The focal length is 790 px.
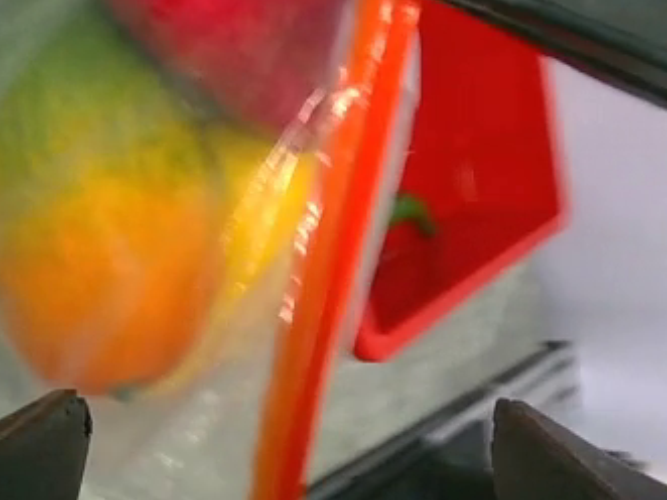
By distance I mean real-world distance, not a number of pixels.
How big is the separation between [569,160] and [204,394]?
0.669 metres

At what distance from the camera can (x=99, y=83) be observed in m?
0.175

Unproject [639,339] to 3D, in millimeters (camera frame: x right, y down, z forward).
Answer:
(294, 86, 755)

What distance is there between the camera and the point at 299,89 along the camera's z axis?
0.510 ft

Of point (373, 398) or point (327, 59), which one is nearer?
point (327, 59)

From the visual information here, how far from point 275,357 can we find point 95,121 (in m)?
0.068

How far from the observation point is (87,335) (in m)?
0.170

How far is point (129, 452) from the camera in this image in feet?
0.545

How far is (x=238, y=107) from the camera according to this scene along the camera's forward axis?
6.31 inches

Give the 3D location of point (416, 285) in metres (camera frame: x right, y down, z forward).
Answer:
(0.049, 0.022, 0.472)

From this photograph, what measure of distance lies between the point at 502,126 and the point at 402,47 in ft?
1.459

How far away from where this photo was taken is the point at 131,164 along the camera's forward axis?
0.169 meters

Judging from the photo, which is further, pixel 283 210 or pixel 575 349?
pixel 575 349

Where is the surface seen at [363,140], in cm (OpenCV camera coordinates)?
(0.6, -2.1, 15.2)

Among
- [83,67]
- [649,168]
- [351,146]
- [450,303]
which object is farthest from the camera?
[649,168]

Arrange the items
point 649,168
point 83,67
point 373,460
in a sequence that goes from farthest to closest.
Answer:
point 649,168 > point 373,460 > point 83,67

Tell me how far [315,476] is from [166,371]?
335 millimetres

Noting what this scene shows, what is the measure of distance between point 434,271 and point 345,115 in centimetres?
34.8

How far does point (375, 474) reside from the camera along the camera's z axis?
0.519m

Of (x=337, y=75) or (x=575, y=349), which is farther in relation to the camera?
(x=575, y=349)

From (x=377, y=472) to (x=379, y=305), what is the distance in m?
0.136

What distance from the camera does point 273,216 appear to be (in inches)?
6.02

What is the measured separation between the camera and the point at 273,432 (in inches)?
5.67
